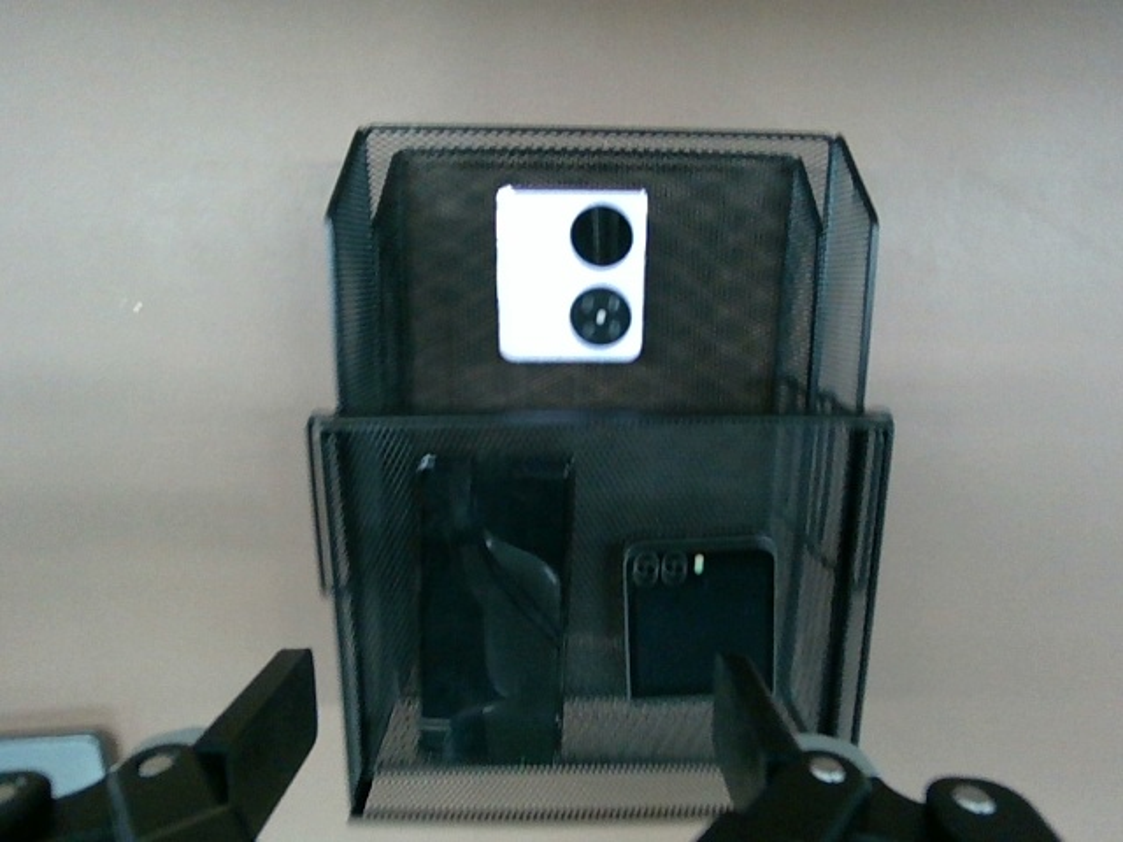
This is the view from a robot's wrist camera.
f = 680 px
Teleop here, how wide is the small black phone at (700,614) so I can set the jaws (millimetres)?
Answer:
Just about 70 millimetres.
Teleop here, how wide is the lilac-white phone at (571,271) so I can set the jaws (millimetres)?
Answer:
Just about 75 millimetres.
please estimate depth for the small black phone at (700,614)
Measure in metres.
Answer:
It's roughly 0.323 metres from the lens.
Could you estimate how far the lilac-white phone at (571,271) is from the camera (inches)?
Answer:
Estimated at 13.5 inches.
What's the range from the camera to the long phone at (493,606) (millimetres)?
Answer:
About 331 millimetres from the camera.
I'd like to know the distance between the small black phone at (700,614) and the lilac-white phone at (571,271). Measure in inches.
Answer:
Somewhere around 7.1 inches.
